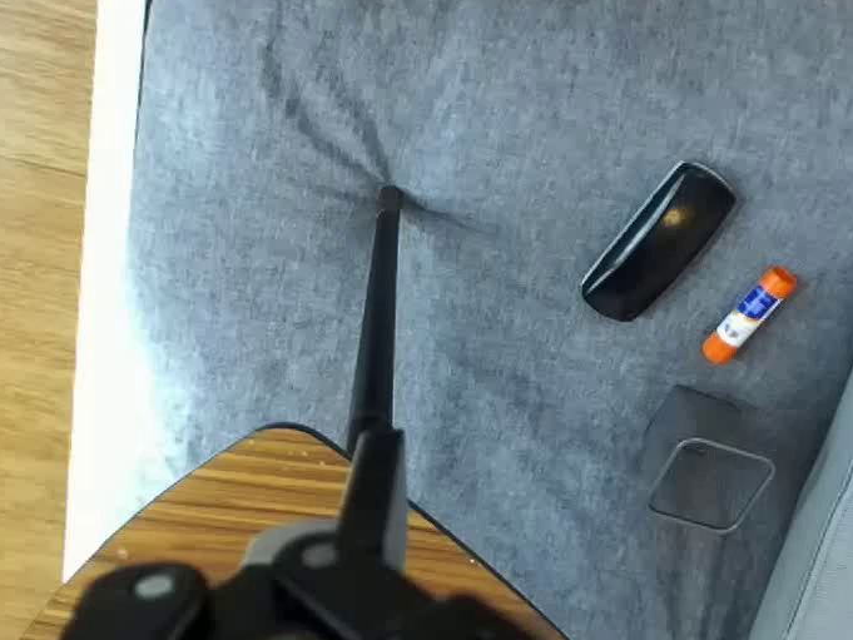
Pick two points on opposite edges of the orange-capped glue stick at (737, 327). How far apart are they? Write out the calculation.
Real size ≈ 10.8 cm
Edges: (709, 360), (787, 271)
Size in pixels = √((787 - 709)² + (360 - 271)²) = 118 px
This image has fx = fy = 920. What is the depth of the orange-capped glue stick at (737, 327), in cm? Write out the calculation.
Distance from the camera = focal length · real size / size in pixels = 920 · 10.8 / 118 = 84.2 cm
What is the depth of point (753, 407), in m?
0.905
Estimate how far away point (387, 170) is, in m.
0.825
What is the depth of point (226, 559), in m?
0.390
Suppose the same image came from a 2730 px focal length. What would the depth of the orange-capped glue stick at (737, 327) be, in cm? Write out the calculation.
Distance from the camera = focal length · real size / size in pixels = 2730 · 10.8 / 118 = 249.9 cm
